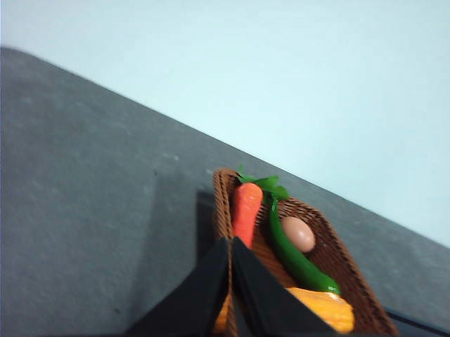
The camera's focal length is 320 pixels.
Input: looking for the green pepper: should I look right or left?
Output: right
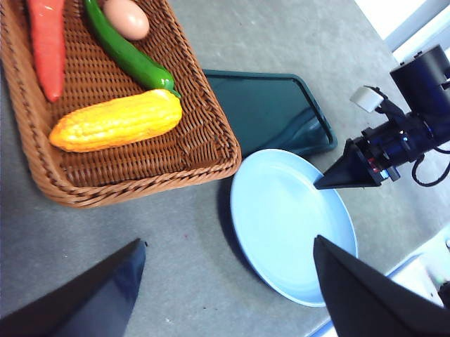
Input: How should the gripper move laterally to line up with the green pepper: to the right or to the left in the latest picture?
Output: left
